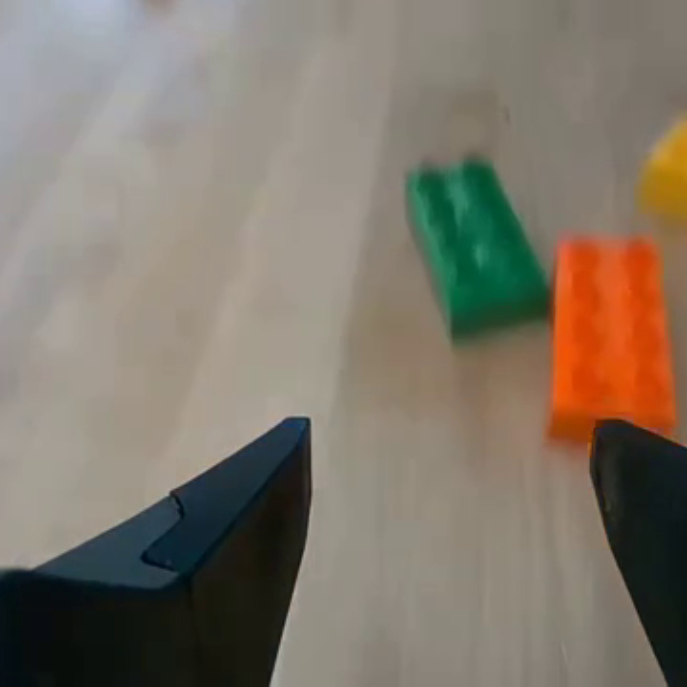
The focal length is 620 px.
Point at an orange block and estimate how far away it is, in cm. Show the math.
Position in the image: (615, 329)
Edges: (552, 340), (668, 340)
Apparent size = 668 − 552 = 116 px
Real size ≈ 3.2 cm
Depth = focal length × real size / apparent size = 620 × 3.2 / 116 = 17.1 cm
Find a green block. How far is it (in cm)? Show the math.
Position in the image: (476, 241)
Edges: (428, 265), (523, 229)
Apparent size = √((523 − 428)² + (265 − 229)²) = 102 px
Real size ≈ 3.3 cm
Depth = focal length × real size / apparent size = 620 × 3.3 / 102 = 20.1 cm
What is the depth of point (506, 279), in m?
0.191
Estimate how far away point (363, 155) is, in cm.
26.1
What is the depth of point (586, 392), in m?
0.165
